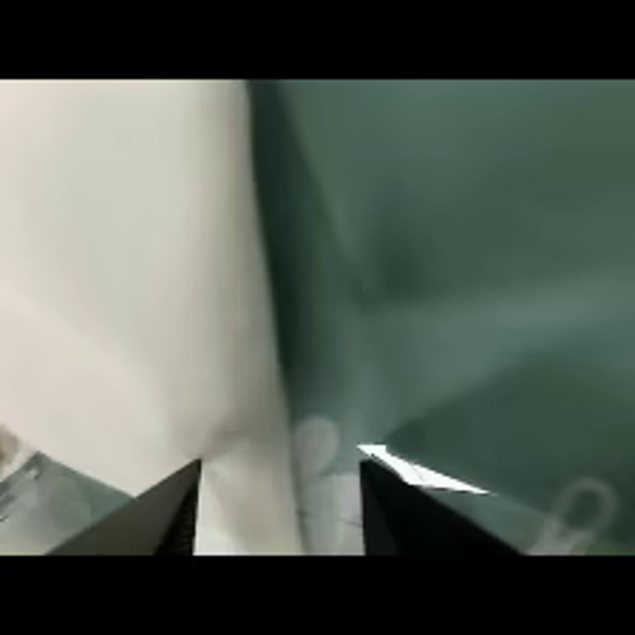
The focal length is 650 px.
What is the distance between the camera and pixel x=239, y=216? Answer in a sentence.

The distance from the camera to pixel x=239, y=216 is 6.4in.

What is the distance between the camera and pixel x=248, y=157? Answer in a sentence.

The distance from the camera to pixel x=248, y=157 is 6.0in.

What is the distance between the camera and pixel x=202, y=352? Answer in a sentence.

The distance from the camera to pixel x=202, y=352 is 7.4in.

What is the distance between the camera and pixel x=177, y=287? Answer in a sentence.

The distance from the camera to pixel x=177, y=287 is 7.1in.

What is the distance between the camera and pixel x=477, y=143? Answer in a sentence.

The distance from the camera to pixel x=477, y=143 is 4.7in.

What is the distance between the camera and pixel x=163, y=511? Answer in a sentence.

The distance from the camera to pixel x=163, y=511 is 6.1in.

